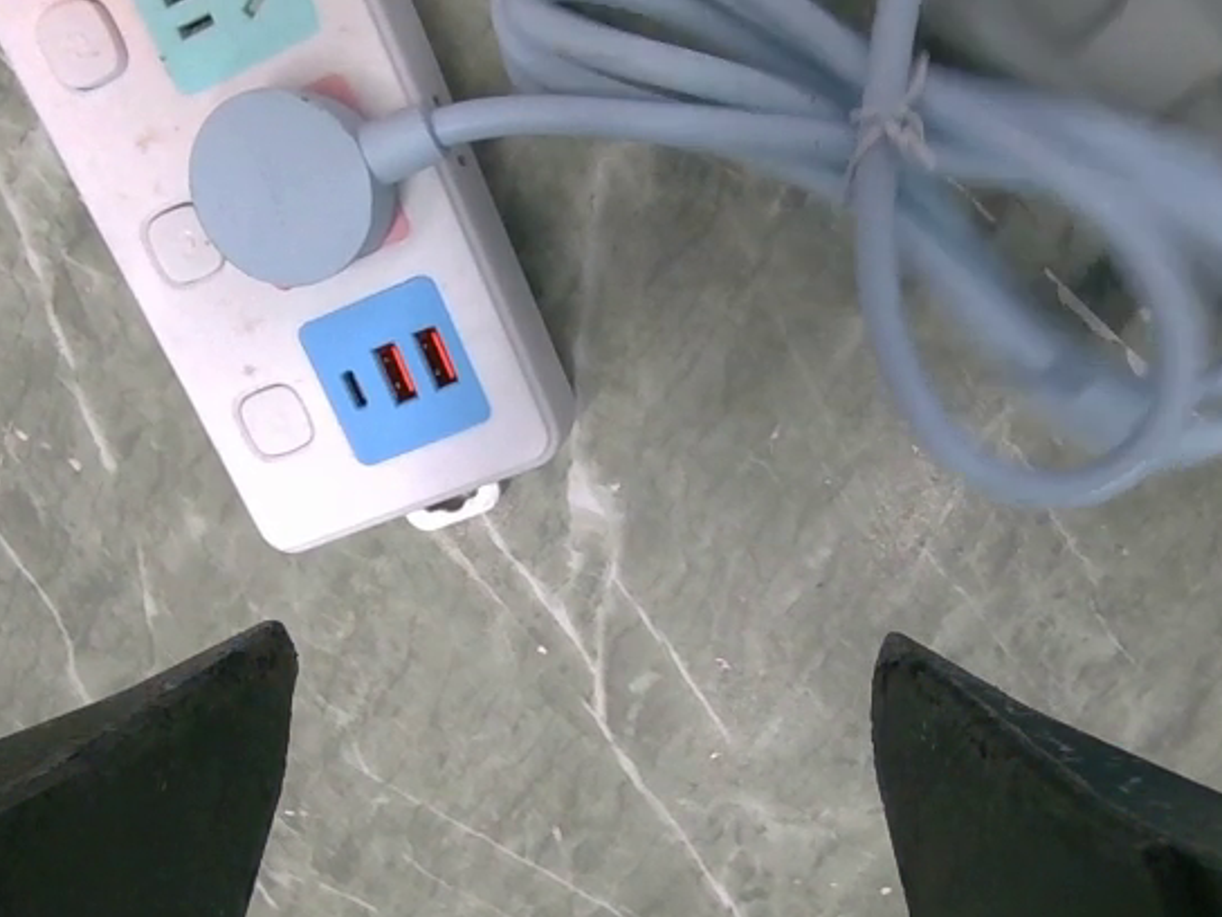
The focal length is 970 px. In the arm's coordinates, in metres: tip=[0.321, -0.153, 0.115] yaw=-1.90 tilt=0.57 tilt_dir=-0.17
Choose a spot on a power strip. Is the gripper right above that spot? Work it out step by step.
Power strip: at (376, 385)
Where the gripper would land: (641, 472)
Offset right in the picture ≈ -0.056 m
Offset up in the picture ≈ 0.026 m
Picture right, in the arm's axes = (cos(yaw), sin(yaw)) = (cos(-1.90), sin(-1.90)) = (-0.323, -0.946)
Picture up, in the arm's axes = (-sin(yaw), cos(yaw)) = (0.946, -0.323)
Move = offset right × picture right + offset up × picture up = -0.056 × (-0.323, -0.946) + 0.026 × (0.946, -0.323) = (0.043, 0.045) m
Goal = tip + move = (0.321, -0.153) + (0.043, 0.045) = (0.364, -0.108) m
Distance to move = √(0.043² + 0.045²) = 0.062 m
Lined up (within 0.02 m)? 0.062 ≥ 0.02, so no
